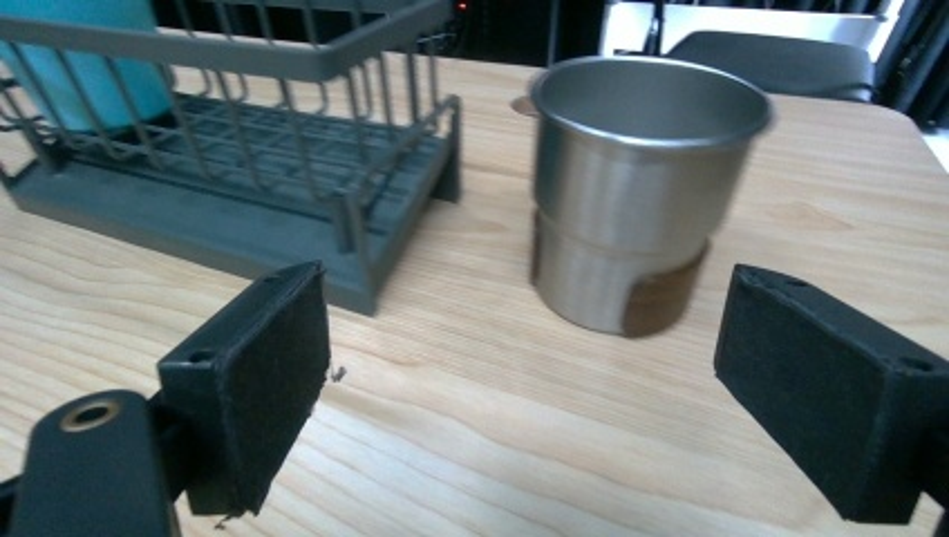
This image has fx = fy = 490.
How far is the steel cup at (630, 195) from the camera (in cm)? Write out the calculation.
Real size ≈ 6.4 cm
Edge pixels: (533, 195), (733, 195)
Size in the image = 733 - 533 = 200 px
Distance = focal length × real size / size in the image = 490 × 6.4 / 200 = 15.7 cm
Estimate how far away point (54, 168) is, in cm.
25.8
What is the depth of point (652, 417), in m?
0.162
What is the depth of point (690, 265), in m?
0.172
